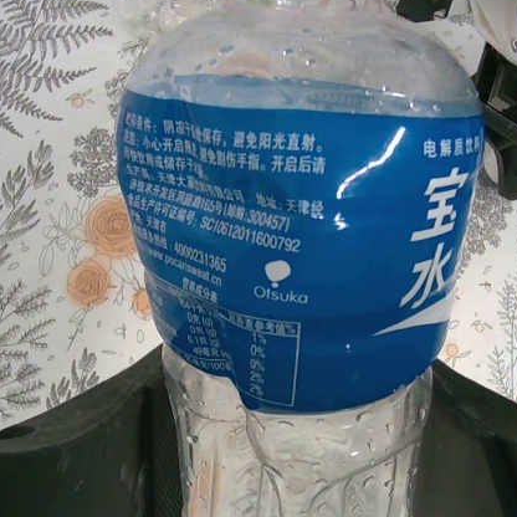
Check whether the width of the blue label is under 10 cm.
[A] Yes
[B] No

[A]

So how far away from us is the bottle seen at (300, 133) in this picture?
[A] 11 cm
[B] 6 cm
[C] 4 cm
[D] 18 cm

[B]

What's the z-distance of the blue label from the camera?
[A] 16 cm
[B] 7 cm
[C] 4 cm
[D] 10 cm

[B]

